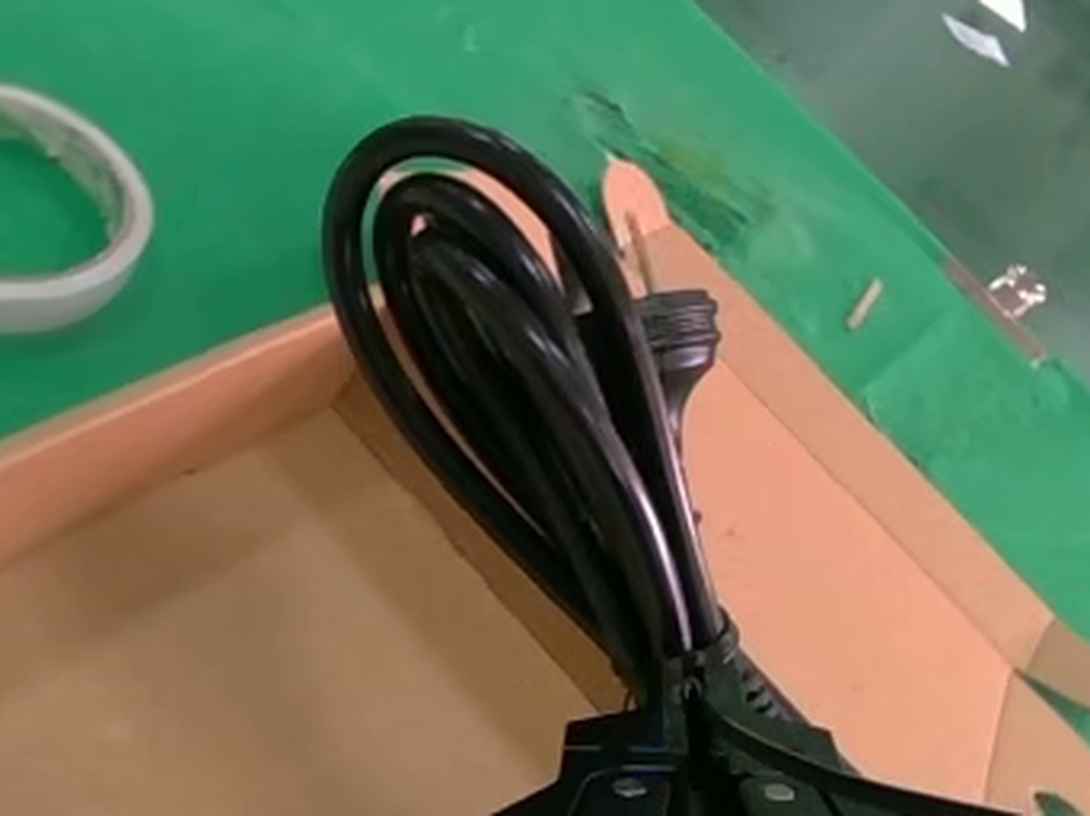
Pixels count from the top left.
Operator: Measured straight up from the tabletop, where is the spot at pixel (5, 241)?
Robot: 0.0 cm.
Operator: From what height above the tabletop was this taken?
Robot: 30.6 cm.
